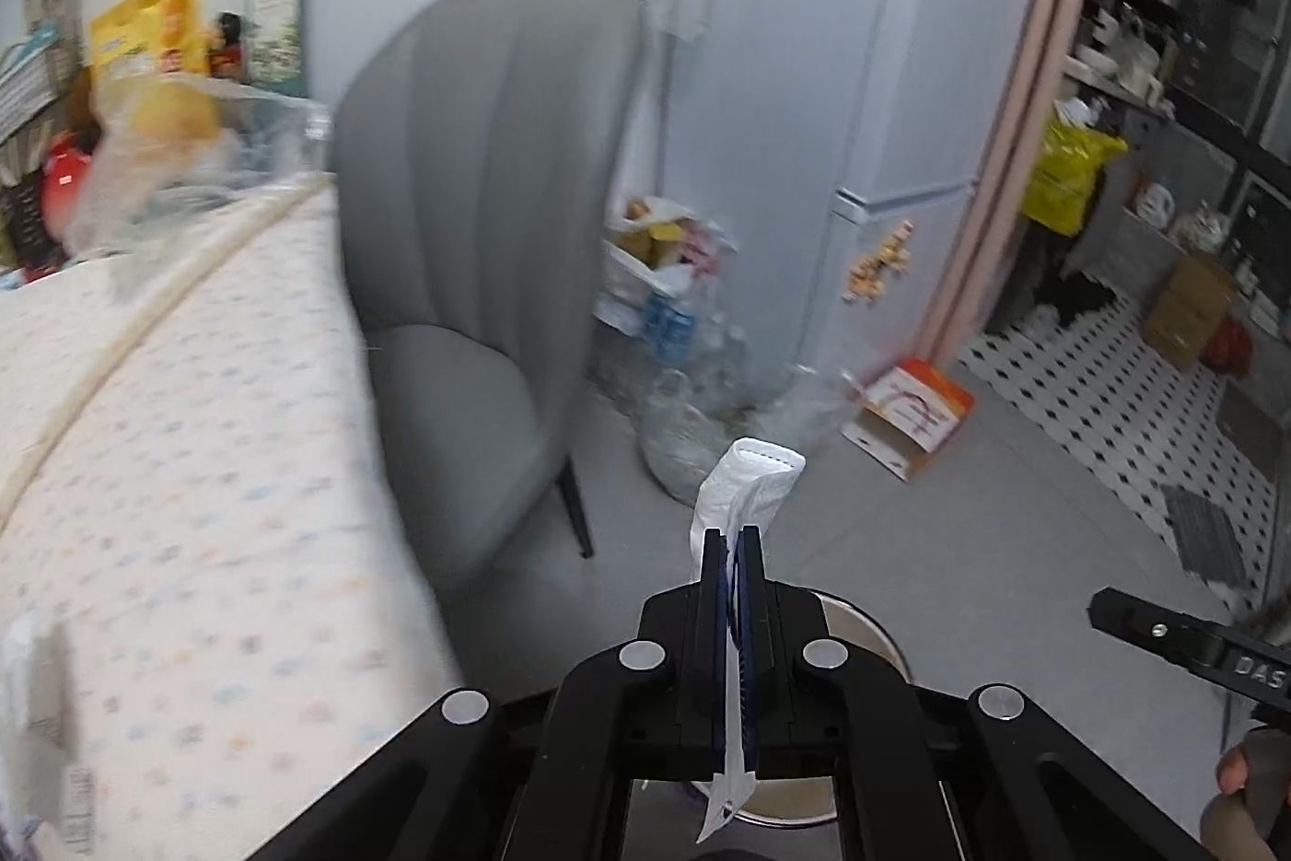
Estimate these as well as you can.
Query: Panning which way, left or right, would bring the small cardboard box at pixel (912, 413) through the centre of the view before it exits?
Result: Right.
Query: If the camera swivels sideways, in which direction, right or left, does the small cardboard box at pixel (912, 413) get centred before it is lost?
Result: Right.
